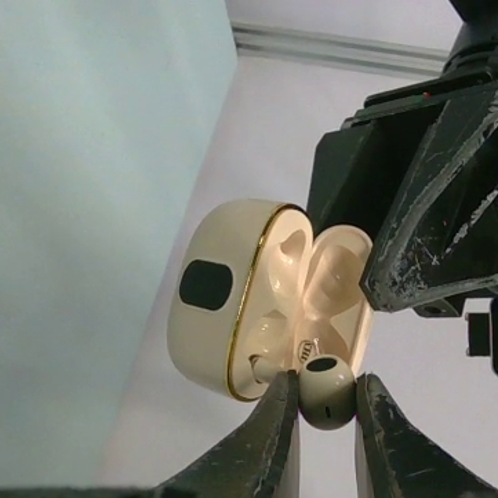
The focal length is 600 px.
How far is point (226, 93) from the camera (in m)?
0.822
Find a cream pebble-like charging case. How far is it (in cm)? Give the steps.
Position in the image: (271, 308)
Edges: (246, 400), (301, 211)
Apparent span = √((301 - 246)² + (400 - 211)²) = 197 px
Real span ≈ 5.1 cm
Distance = focal length · real span / apparent span = 600 · 5.1 / 197 = 15.5 cm
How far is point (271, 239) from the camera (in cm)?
14.9
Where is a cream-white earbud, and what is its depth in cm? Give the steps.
Position in the image: (327, 386)
Edges: (325, 355), (329, 429)
Apparent span = √((329 - 325)² + (429 - 355)²) = 74 px
Real span ≈ 1.8 cm
Distance = focal length · real span / apparent span = 600 · 1.8 / 74 = 14.6 cm
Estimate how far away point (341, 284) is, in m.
0.163
